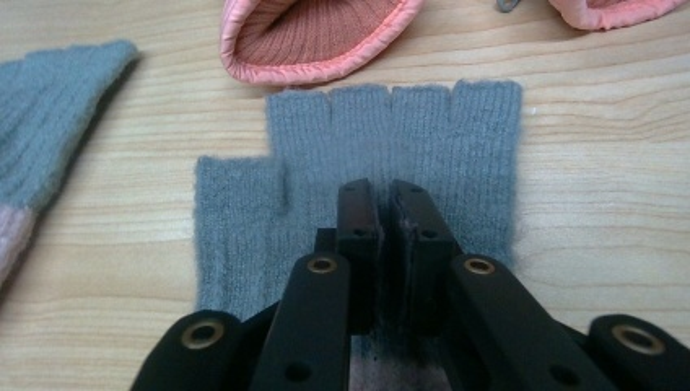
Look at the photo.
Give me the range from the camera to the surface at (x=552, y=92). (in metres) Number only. 0.138
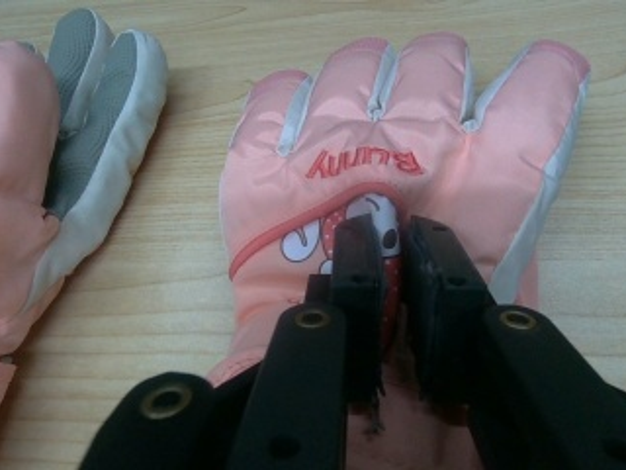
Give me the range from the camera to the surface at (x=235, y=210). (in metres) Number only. 0.122
